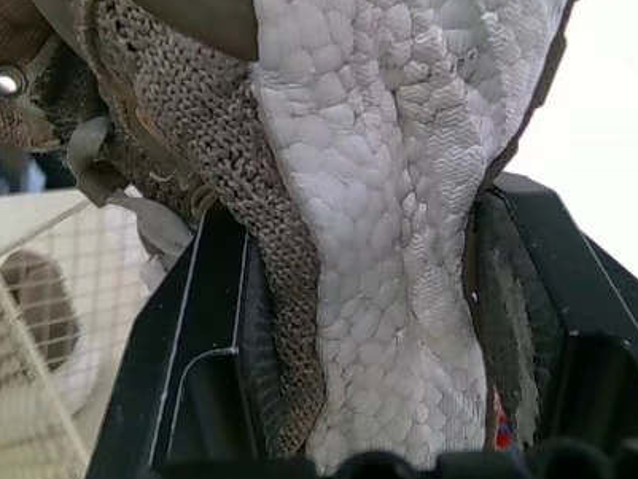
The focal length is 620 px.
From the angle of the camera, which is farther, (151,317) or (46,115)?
(46,115)

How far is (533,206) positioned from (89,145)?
0.081m

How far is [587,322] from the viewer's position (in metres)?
0.066

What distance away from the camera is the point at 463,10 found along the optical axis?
7.4 centimetres

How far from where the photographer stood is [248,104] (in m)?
0.071

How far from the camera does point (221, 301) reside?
2.76 inches

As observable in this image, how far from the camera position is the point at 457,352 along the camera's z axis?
0.100 m

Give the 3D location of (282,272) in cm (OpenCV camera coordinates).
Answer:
(-0.5, 0.4, 8.2)

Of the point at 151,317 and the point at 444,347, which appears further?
the point at 444,347

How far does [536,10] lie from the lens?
76mm

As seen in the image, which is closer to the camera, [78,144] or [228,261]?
[228,261]

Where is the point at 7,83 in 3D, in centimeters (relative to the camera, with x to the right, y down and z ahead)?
(-5.6, -2.8, 10.7)

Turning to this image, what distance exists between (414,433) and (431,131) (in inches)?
1.97

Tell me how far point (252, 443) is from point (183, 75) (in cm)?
4.3

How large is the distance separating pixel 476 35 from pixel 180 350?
0.169 feet

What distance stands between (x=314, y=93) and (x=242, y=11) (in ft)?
0.040

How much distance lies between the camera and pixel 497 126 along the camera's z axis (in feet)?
0.269

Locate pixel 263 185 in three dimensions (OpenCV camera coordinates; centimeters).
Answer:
(-0.7, -0.7, 7.6)

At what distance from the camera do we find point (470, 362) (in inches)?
4.06

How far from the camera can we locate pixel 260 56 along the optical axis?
67 mm

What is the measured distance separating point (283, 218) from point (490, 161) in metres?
0.030
